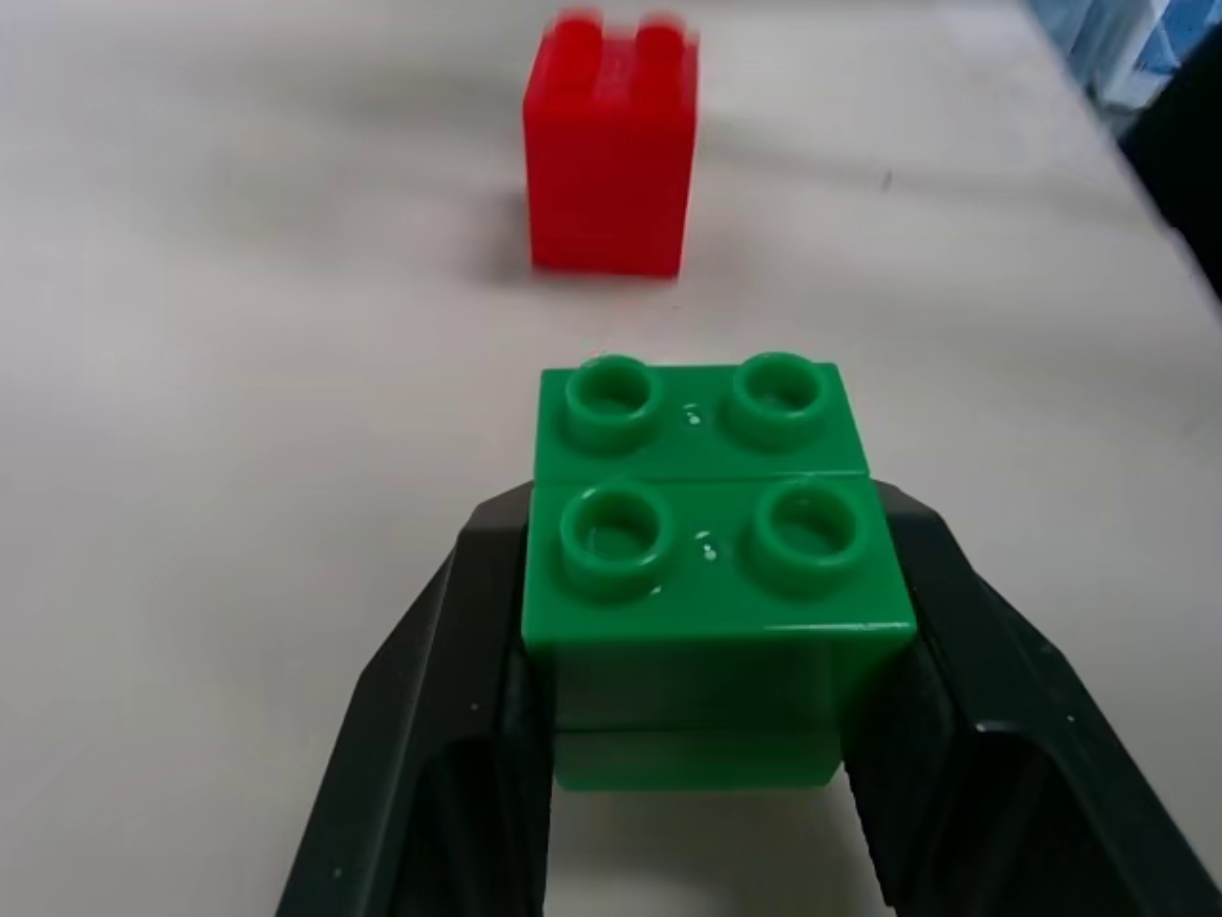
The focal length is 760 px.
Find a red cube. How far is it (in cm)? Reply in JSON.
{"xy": [611, 169], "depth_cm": 15.0}
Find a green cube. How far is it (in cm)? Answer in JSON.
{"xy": [707, 574], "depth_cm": 6.8}
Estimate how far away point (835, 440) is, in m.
0.078
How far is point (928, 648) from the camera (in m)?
0.064
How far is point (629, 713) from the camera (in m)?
0.073
